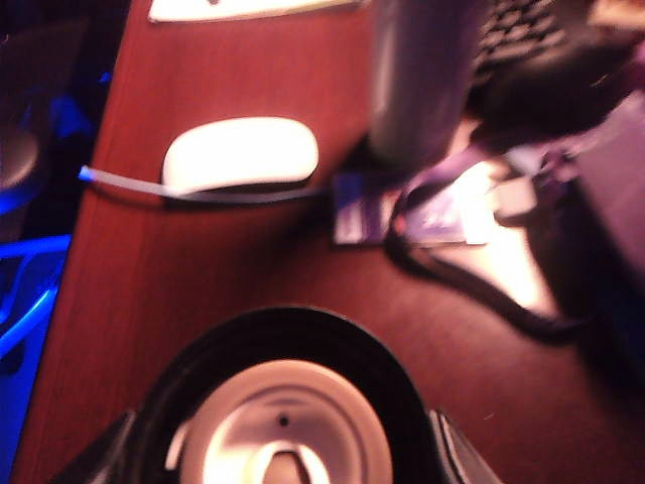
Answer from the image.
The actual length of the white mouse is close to 116 mm.
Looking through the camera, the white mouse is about 341 mm away.
